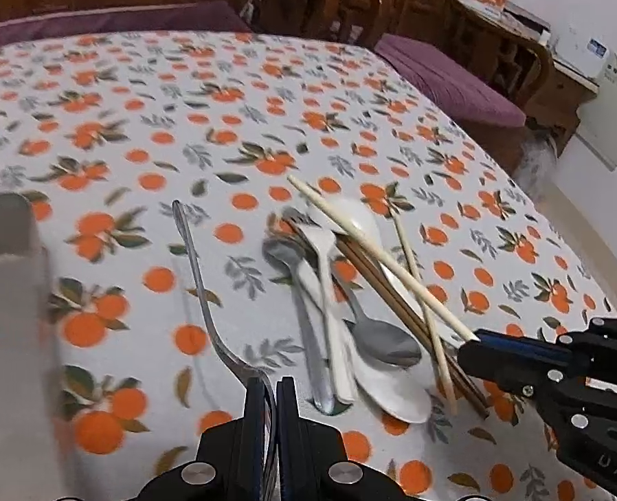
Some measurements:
Q: The spot at pixel (455, 58) is it farther from camera than the spot at pixel (173, 333)?
A: yep
Q: Depth to the spot at pixel (16, 39), please. Report lengths in cm.
A: approximately 73.4 cm
Q: Give me the range from the camera to the spot at pixel (511, 282). Report lengths in cm.
A: approximately 37.0 cm
Q: How far off is the spot at pixel (511, 282) from the spot at pixel (173, 333)? Report lengths in cm.
A: approximately 30.5 cm
Q: Let me know the depth of the spot at pixel (462, 63). Report lengths in cm.
A: approximately 139.6 cm
Q: How far off is the spot at pixel (83, 148) from whoever took this picture? Report lengths in cm.
A: approximately 33.3 cm
